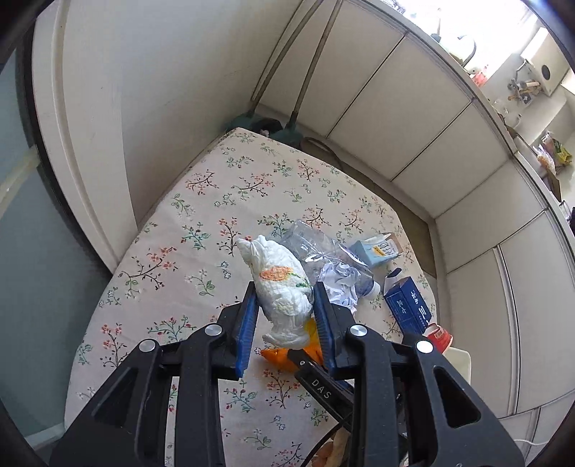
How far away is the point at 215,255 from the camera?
10.95 inches

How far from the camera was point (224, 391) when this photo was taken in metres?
0.200

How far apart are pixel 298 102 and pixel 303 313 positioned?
0.754 m

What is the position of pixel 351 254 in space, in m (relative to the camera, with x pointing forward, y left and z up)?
(0.331, -0.098, -0.030)

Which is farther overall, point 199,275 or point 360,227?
point 360,227

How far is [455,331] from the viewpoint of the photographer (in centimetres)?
68.5

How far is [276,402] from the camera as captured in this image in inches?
8.44

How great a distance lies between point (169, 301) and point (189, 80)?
431mm

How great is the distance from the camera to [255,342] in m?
0.246

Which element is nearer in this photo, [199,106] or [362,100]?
[199,106]

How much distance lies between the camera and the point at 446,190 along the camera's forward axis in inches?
37.24

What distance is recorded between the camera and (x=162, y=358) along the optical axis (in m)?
0.062

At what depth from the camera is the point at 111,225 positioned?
0.190m

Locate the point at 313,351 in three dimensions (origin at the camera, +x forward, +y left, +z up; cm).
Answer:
(23.6, -3.1, -13.8)

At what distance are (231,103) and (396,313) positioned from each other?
780 mm

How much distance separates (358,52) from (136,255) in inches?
36.71

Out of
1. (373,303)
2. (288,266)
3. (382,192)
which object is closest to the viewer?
(288,266)
